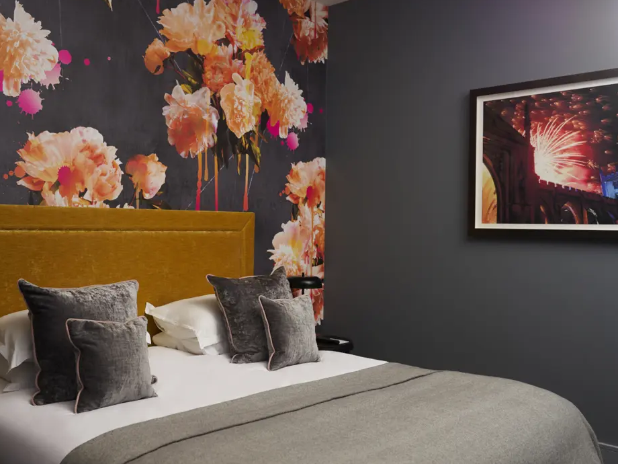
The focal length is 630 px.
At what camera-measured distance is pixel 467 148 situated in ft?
12.0

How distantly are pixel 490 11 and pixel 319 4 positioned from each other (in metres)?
1.17

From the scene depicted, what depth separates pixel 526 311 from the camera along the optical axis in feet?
11.4

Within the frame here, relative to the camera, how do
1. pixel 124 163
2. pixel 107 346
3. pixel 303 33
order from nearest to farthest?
pixel 107 346, pixel 124 163, pixel 303 33

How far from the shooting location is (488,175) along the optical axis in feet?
11.7

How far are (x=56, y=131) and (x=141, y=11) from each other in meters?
0.83

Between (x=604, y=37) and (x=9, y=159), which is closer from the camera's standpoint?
(x=9, y=159)

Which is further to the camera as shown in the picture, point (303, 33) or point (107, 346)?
point (303, 33)

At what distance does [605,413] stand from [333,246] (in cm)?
181

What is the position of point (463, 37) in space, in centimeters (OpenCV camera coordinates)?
(87, -111, 368)

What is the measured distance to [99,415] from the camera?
6.53 ft

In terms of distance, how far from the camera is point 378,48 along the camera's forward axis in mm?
4034

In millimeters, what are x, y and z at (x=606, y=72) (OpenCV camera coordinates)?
(1431, -771, 3213)

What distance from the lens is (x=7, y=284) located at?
8.42 ft

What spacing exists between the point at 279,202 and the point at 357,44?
1157mm

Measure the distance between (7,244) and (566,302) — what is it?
2.73m

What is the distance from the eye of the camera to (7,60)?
2606 mm

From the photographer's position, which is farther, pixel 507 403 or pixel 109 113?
pixel 109 113

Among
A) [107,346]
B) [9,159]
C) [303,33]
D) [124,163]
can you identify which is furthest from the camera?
[303,33]

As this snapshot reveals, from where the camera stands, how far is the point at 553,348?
3409mm

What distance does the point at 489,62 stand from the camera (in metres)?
3.59

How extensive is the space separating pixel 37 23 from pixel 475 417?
241 cm

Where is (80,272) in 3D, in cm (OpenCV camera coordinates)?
(-106, 19, 282)
